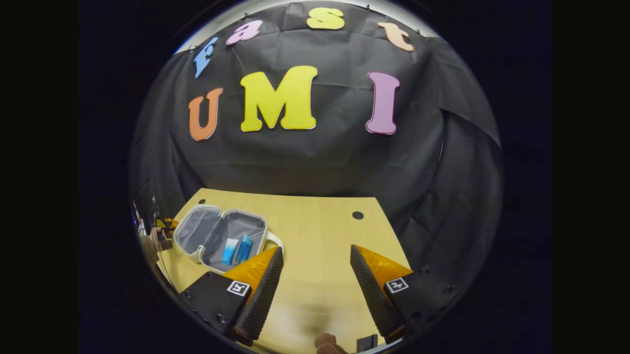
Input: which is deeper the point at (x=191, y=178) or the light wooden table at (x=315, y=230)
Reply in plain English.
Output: From the camera's viewpoint, the farther of the point at (x=191, y=178) and the light wooden table at (x=315, y=230) is the point at (x=191, y=178).
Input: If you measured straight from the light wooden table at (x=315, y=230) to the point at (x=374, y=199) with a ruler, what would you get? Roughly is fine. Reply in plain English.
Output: The vector from the light wooden table at (x=315, y=230) to the point at (x=374, y=199) has a length of 40 cm.
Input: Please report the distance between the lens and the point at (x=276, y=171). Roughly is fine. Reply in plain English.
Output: The depth of the point at (x=276, y=171) is 75 cm.
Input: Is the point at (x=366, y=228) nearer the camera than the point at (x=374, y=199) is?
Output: Yes.
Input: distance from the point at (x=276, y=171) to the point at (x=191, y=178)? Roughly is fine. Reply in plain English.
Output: A straight line from the point at (x=276, y=171) to the point at (x=191, y=178) would be 61 cm long.
